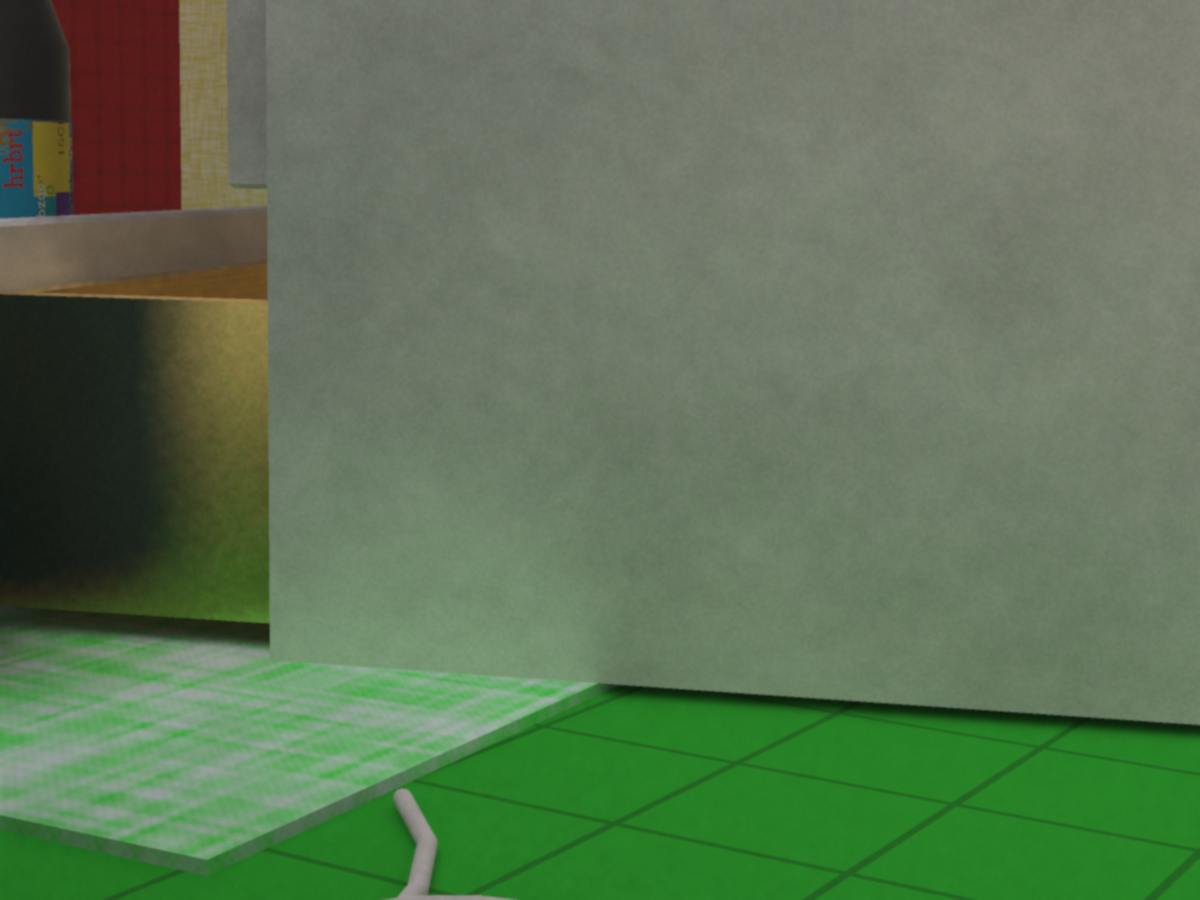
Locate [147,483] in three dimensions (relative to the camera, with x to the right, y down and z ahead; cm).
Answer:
(-9.6, 0.7, 43.7)

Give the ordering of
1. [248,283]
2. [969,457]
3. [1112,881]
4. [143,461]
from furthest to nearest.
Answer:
[248,283]
[143,461]
[969,457]
[1112,881]

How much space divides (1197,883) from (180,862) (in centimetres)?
15.1

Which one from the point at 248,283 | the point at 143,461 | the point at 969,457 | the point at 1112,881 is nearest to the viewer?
the point at 1112,881

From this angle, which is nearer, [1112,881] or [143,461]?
[1112,881]

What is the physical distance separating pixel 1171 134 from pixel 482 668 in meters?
0.168

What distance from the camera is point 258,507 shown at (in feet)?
1.419

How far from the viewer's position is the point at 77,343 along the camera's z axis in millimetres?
436

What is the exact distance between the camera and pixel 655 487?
1.324 feet

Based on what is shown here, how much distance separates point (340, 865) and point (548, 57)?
165 mm

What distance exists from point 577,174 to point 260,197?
44.36 inches

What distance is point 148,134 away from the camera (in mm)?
3669

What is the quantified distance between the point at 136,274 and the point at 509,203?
0.148 metres

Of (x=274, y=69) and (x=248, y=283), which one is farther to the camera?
(x=248, y=283)

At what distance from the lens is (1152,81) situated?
37.4 centimetres

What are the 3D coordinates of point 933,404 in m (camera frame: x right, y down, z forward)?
(0.063, -0.009, 0.390)

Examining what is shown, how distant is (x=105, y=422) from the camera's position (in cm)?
43.7

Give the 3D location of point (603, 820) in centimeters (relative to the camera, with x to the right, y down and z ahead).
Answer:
(0.1, 6.0, 33.4)

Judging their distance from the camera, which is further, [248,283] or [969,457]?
[248,283]

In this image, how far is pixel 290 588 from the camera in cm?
42.3

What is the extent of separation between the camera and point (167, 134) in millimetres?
3711

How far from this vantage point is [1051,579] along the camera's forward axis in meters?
0.390

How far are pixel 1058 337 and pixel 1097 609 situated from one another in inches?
2.04
